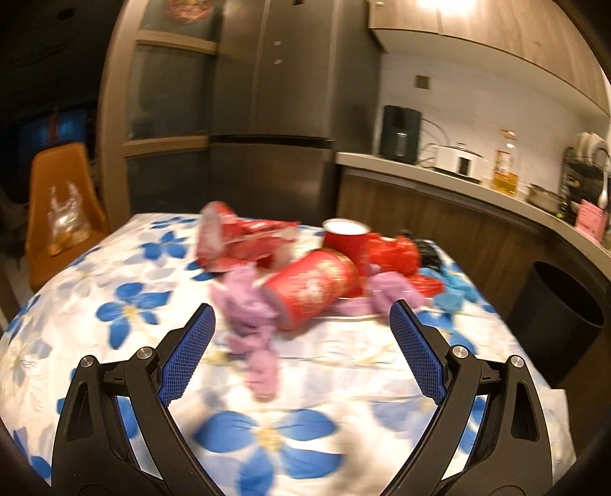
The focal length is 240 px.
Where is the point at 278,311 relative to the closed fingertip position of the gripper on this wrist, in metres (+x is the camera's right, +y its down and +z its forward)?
(-0.021, 0.027, 0.072)

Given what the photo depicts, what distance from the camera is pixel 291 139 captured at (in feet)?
2.846

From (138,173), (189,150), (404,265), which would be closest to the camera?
(404,265)

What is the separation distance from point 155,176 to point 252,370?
1170 mm

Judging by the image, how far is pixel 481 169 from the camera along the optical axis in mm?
842

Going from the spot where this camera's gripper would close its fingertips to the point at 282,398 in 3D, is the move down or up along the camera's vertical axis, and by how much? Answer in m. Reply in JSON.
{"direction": "down", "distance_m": 0.087}

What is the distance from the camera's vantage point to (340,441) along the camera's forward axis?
0.404 ft

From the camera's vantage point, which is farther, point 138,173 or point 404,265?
point 138,173

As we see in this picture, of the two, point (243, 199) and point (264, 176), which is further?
point (243, 199)

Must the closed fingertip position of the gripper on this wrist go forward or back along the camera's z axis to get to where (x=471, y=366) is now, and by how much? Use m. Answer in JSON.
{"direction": "back", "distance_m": 0.075}

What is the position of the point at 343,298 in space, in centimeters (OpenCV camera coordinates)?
(4.5, 6.3, 25.6)

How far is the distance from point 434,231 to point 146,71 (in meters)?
1.498

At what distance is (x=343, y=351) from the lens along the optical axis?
20.3cm

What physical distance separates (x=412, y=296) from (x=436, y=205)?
2.298ft

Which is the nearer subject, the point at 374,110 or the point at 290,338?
the point at 290,338

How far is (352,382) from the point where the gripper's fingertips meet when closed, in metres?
0.104

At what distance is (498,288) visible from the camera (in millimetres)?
708

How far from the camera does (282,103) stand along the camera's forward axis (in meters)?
0.825

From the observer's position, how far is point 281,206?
99.8 centimetres

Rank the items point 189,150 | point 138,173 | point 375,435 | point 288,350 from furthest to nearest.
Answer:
point 189,150, point 138,173, point 288,350, point 375,435

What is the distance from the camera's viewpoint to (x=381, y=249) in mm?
291

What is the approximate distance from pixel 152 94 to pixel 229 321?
1202 millimetres

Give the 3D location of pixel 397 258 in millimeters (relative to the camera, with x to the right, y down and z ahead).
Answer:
(123, 20, 285)

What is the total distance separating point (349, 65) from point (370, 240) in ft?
2.908

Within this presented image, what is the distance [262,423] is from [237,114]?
3.771ft

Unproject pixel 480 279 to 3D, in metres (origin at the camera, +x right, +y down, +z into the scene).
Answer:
(0.734, 0.148, 0.747)

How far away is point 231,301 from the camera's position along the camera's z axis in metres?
0.202
